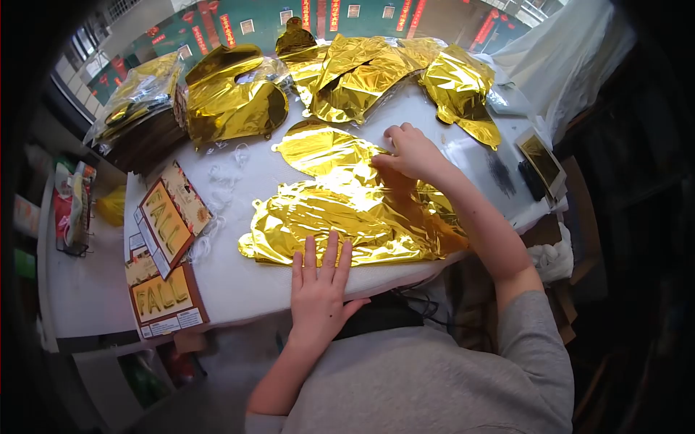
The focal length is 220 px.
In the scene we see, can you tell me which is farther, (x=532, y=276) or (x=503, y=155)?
(x=503, y=155)

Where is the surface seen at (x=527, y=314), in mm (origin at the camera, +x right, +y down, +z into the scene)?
(232, 112, 217)

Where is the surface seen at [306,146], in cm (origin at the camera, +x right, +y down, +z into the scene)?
(-8.9, -15.5, 38.2)

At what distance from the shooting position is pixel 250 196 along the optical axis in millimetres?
357

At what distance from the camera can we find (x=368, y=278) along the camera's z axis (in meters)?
0.35

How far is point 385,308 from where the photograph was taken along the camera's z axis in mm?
477

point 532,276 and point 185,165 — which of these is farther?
point 185,165

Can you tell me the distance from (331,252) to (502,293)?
284 millimetres

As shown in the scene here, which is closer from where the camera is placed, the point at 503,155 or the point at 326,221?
the point at 326,221

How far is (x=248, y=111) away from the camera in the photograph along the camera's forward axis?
338 mm

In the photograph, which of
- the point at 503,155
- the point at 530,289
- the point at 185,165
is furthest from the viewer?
the point at 503,155

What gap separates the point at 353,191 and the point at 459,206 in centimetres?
17.4

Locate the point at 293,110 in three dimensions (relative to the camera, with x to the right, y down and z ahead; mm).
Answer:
(-125, -245, 393)

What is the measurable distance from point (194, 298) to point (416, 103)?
601 mm

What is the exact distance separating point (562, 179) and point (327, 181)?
68.6 centimetres

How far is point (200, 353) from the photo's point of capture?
74.5cm

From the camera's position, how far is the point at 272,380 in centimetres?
27.9

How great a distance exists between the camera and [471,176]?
412 millimetres

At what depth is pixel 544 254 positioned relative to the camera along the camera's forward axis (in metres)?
0.54

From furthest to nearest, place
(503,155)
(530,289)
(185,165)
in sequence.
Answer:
(503,155)
(185,165)
(530,289)

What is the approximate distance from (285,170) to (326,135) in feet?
0.33

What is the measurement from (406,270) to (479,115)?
42.9 cm

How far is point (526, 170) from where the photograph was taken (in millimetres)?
424
